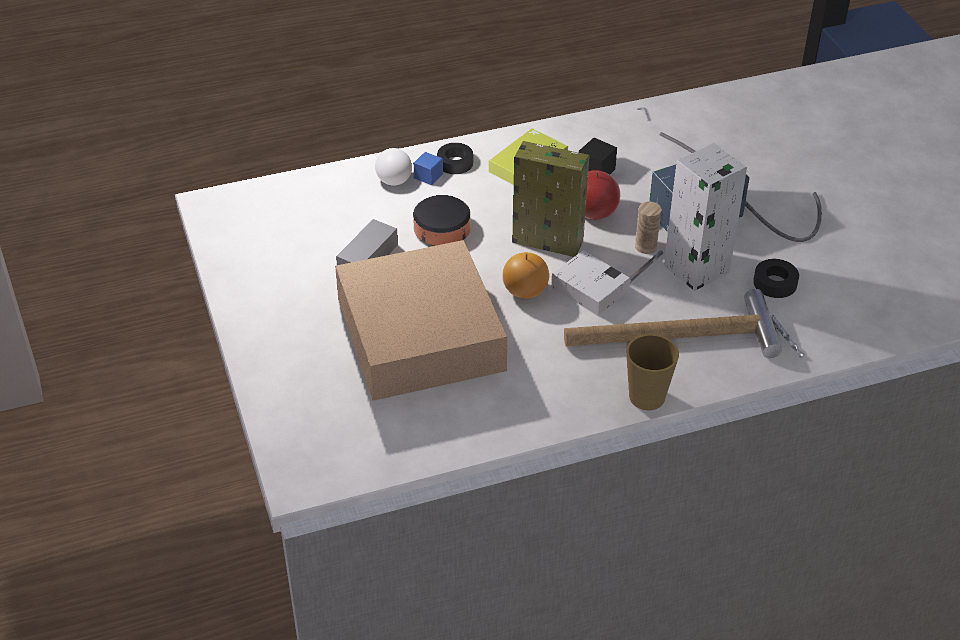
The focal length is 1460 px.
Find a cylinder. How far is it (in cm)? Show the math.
Pixel: (647, 227)
Endpoints: (645, 253), (650, 202)
Apparent size = sqrt((650 - 645)^2 + (253 - 202)^2) = 51 px
Physical size: about 7.8 cm
Distance = focal length * physical size / apparent size = 1460 * 7.8 / 51 = 223.3 cm
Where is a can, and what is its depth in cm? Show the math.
Pixel: (441, 220)
Endpoints: (413, 220), (470, 220)
Apparent size = 470 - 413 = 57 px
Physical size: about 8.3 cm
Distance = focal length * physical size / apparent size = 1460 * 8.3 / 57 = 212.6 cm
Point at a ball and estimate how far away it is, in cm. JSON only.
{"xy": [393, 166], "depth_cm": 220.9}
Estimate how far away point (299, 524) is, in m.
1.531
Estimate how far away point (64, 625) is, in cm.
264.6
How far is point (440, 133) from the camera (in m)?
3.692
